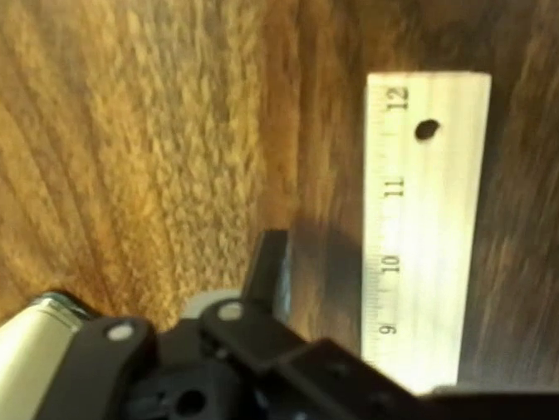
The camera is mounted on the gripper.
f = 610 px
[request] What distance separates the wooden ruler from the camera in m? Round it.
[reply] It's roughly 0.17 metres from the lens.
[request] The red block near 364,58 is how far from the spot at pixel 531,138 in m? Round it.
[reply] This image doesn't seem to have a red block in it.
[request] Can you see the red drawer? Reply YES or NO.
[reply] NO
[request] Is the spot at pixel 171,369 less than 0.06 metres out from the lens? Reply YES or NO.
[reply] NO
[request] Which is nearer in depth, the spot at pixel 44,407 or the spot at pixel 34,7?
[reply] The spot at pixel 44,407, it seems.
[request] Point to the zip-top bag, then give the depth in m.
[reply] This photo doesn't show any zip-top bag.
